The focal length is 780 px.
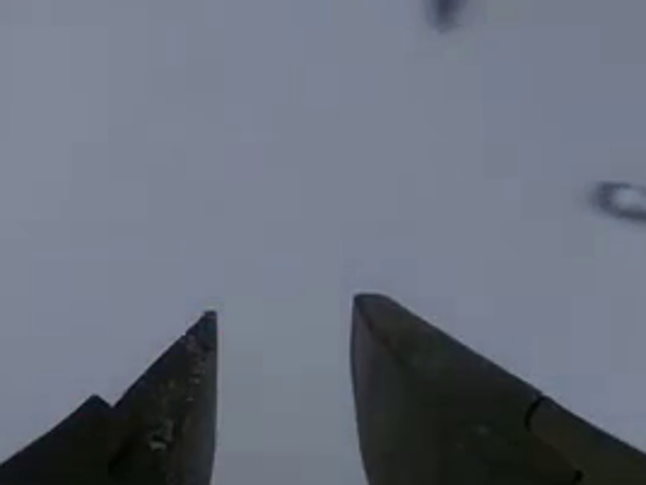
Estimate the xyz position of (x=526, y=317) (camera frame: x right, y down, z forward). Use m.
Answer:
(0.059, 0.022, 0.246)

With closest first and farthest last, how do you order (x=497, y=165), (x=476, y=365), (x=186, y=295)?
(x=476, y=365), (x=186, y=295), (x=497, y=165)

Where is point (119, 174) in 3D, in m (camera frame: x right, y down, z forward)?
(-0.067, -0.022, 0.249)

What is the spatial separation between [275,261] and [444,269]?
5.2 centimetres

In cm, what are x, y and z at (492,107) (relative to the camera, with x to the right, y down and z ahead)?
(5.5, -4.5, 27.1)

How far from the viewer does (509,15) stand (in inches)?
11.21

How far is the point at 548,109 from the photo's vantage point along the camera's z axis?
0.893 feet

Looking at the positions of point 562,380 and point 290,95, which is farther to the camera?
point 290,95

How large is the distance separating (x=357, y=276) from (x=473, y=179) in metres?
0.05

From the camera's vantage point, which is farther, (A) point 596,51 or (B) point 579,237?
(A) point 596,51

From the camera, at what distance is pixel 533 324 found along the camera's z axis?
0.807 feet

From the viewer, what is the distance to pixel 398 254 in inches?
9.82

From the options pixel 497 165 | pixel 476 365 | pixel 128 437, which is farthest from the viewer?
pixel 497 165

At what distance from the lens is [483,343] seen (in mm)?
242

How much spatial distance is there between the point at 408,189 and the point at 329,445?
0.276ft

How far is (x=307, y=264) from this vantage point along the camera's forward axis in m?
0.24

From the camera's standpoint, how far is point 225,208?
24.9cm

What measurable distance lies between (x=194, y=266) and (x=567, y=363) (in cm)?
11.3

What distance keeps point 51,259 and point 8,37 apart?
88mm

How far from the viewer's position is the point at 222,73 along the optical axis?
0.27 metres

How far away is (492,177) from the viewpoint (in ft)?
0.86

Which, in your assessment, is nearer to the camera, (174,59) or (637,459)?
(637,459)

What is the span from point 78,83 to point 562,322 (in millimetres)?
173
